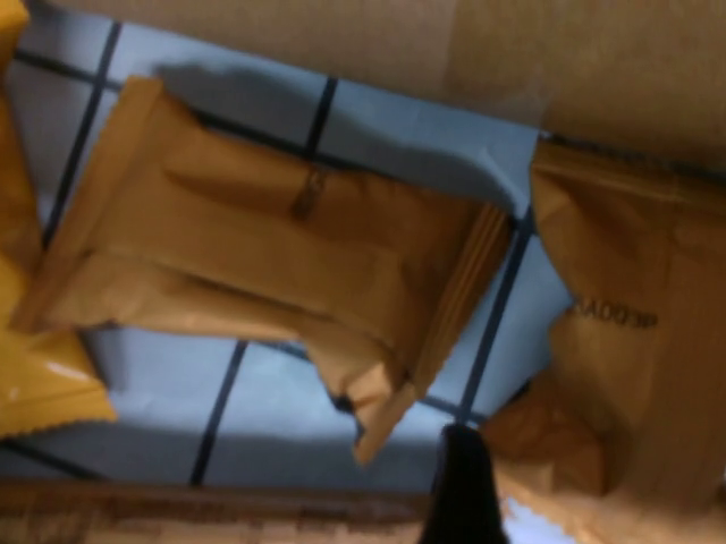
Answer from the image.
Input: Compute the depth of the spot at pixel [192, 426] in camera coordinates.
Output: ~164mm
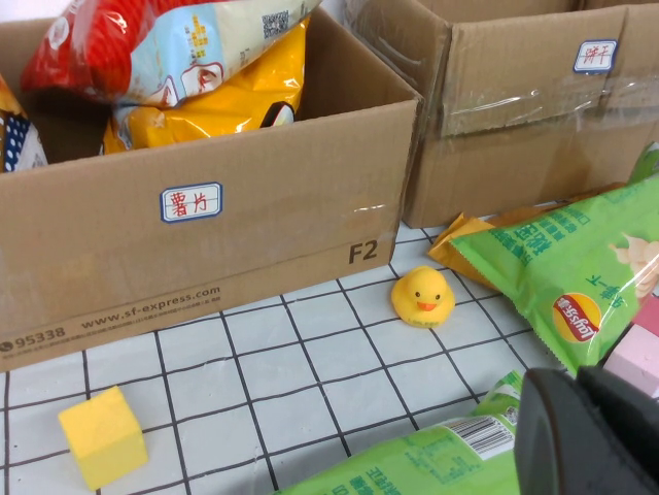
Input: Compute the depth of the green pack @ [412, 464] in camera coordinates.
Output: ~315mm
